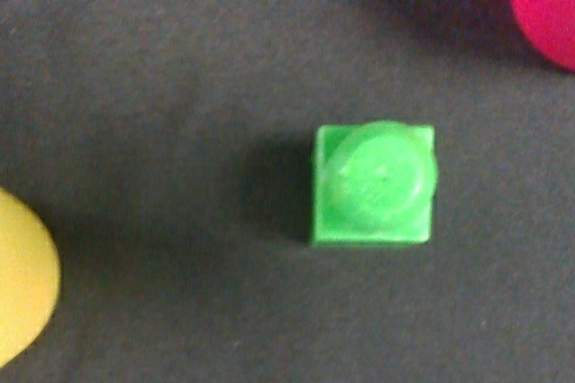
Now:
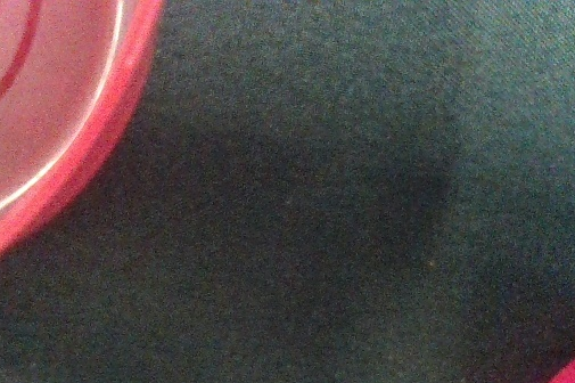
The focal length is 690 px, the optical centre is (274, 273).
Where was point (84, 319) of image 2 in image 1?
out of view
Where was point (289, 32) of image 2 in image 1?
out of view
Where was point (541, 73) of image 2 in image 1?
out of view
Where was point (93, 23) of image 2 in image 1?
out of view
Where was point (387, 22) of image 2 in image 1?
out of view
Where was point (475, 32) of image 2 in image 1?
out of view
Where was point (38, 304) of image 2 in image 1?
out of view
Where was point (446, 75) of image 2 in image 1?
out of view
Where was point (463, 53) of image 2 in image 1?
out of view
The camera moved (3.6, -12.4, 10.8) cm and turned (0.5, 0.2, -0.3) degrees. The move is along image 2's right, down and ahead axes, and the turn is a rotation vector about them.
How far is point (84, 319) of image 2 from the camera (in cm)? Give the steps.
In image 1: out of view, so can't triangulate
Depth ≈ 11.7 cm
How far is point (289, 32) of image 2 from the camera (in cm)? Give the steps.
In image 1: out of view, so can't triangulate
Depth ≈ 11.7 cm
